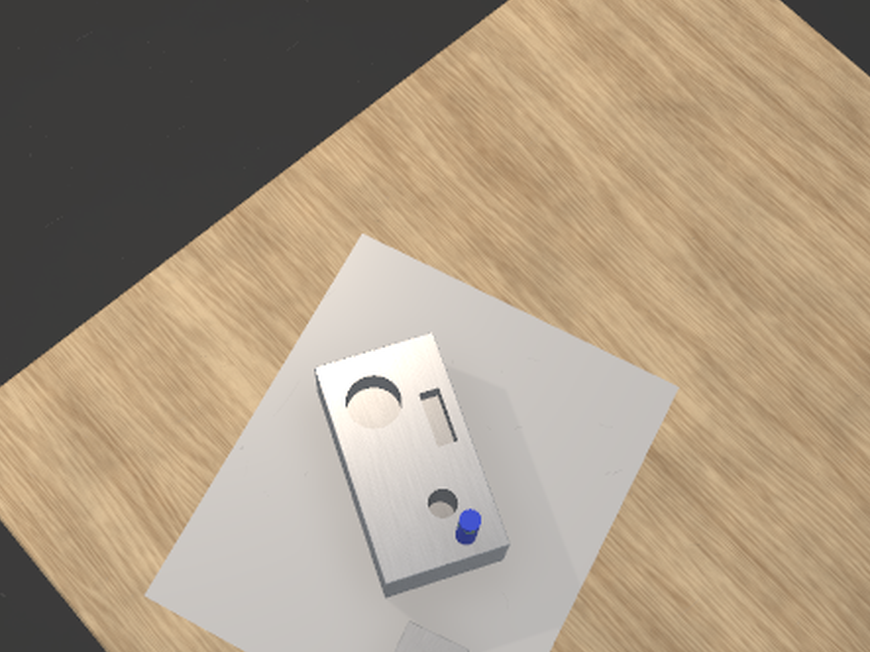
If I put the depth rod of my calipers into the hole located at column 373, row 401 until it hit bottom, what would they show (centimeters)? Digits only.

2.5

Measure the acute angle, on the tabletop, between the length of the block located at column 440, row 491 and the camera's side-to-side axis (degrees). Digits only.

71

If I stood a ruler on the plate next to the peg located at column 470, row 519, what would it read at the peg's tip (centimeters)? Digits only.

4.1

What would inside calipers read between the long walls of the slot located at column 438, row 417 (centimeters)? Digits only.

1.5

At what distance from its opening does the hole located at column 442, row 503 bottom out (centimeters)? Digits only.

3.5

